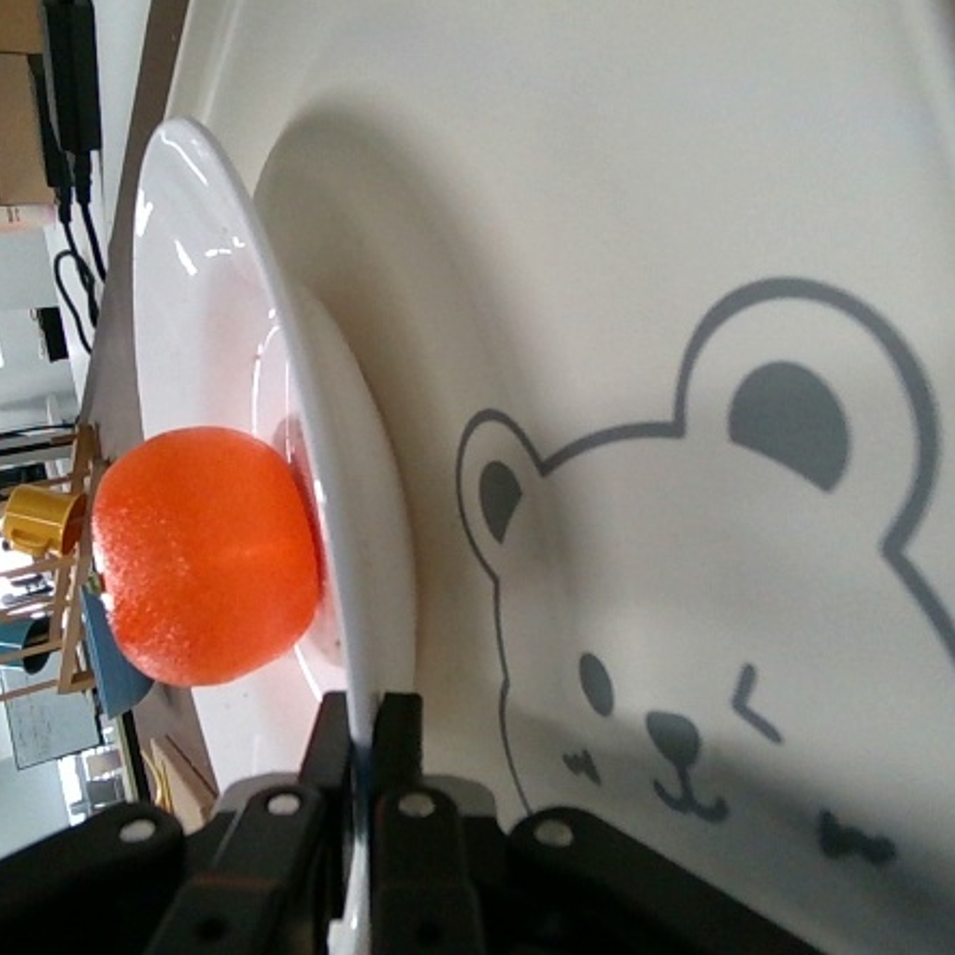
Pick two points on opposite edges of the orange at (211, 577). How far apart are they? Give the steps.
Physical size ≈ 7.0 cm
Endpoints: (183, 429), (230, 678)
Size in the image = √((230 − 183)² + (678 − 429)²) = 253 px
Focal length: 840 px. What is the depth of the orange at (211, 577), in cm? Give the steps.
Depth = focal length × physical size ÷ size in the image = 840 × 7.0 ÷ 253 = 23.2 cm
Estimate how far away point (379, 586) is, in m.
0.159
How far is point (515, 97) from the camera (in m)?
0.137
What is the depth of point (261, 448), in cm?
23.6
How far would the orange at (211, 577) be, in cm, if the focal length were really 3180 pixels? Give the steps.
Depth = focal length × physical size ÷ size in the image = 3180 × 7.0 ÷ 253 = 88.0 cm
